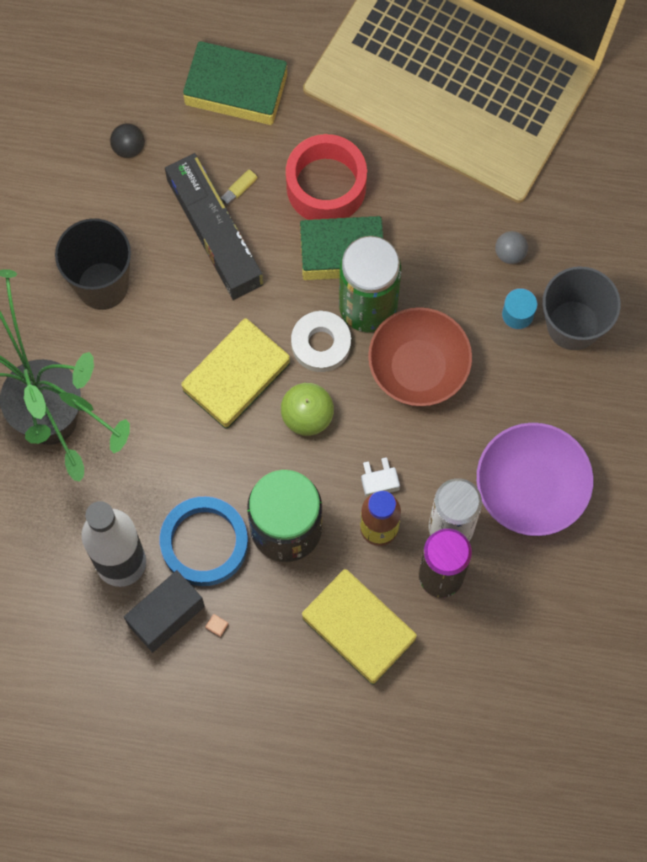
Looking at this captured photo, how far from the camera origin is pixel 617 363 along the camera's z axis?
7.889 feet

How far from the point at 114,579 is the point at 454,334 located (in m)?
0.499

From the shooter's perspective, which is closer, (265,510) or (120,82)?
(265,510)

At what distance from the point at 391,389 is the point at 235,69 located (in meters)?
0.453

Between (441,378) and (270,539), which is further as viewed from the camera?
(441,378)

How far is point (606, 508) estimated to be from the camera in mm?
2355

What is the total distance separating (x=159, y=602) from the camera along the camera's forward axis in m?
2.266

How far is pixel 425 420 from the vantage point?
2.385m

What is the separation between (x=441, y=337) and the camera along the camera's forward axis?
2.400m

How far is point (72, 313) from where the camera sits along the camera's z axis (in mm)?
2422

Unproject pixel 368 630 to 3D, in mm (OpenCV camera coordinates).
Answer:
(52, 228, 2284)

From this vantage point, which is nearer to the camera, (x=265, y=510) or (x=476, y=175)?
(x=265, y=510)

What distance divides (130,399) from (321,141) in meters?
0.393

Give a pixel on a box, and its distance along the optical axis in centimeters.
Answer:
(214, 226), 240.8 centimeters

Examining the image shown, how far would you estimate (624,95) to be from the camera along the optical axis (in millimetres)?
2503

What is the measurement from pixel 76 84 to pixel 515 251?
593mm

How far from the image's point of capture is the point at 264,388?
238.4 cm

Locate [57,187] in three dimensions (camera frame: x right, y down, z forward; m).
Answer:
(-0.329, -0.302, 2.468)
